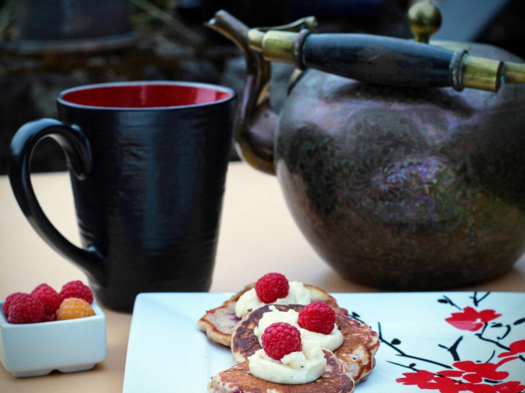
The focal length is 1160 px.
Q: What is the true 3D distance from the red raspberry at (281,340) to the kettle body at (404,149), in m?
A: around 0.146 metres
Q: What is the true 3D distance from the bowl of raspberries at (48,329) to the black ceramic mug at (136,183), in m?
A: around 0.096 metres
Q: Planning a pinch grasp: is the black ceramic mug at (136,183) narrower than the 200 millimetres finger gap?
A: yes
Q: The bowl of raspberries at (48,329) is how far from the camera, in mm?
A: around 566 millimetres
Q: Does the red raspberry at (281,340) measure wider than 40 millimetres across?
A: no
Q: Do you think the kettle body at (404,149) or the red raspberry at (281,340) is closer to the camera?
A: the red raspberry
